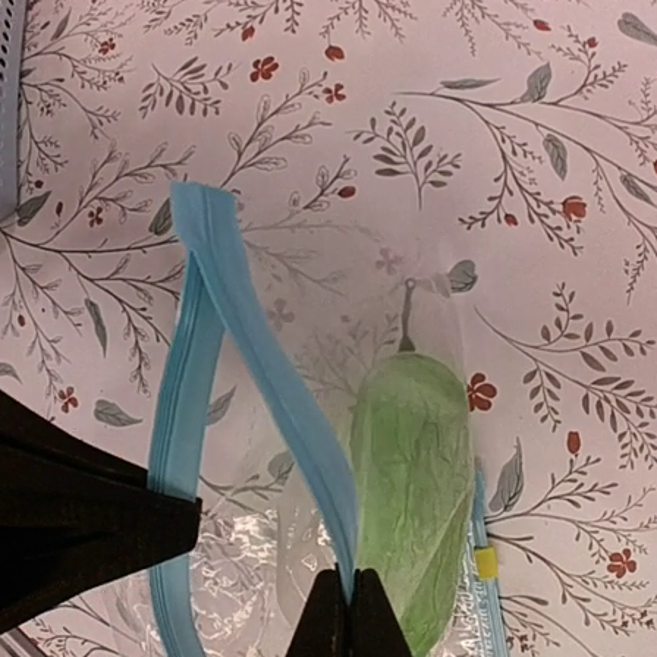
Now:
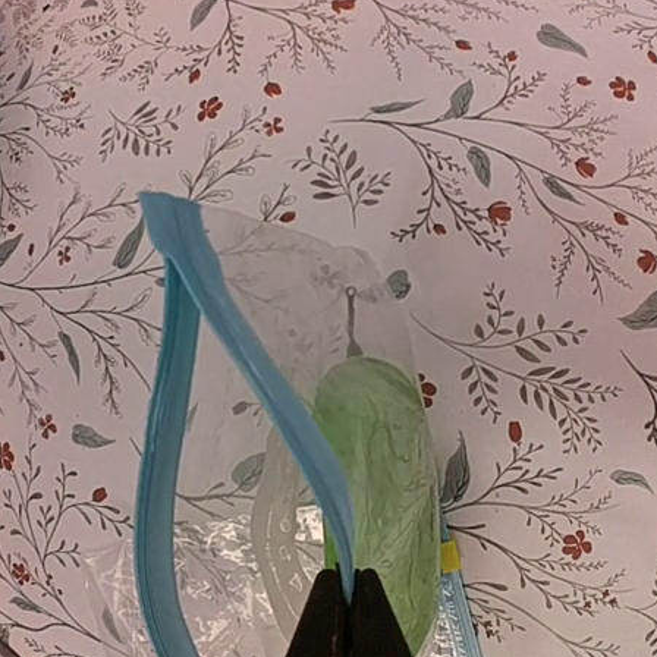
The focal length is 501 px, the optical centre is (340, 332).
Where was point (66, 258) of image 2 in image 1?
[98, 220]
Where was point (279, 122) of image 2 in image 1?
[341, 89]
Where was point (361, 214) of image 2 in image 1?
[427, 196]
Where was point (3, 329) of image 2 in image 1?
[25, 292]
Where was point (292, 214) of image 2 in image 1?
[352, 190]
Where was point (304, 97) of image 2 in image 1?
[369, 64]
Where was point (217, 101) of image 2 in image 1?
[273, 62]
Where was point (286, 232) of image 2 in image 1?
[344, 208]
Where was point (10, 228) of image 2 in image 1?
[38, 184]
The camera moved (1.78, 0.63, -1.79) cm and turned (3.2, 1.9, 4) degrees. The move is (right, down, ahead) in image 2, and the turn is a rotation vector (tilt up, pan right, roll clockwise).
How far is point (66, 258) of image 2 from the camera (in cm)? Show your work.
In image 1: (98, 220)
Lens distortion: too large to triangulate
Estimated depth ~ 27.0 cm
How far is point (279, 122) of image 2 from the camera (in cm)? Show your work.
In image 1: (341, 89)
Lens distortion: too large to triangulate
Estimated depth ~ 25.5 cm
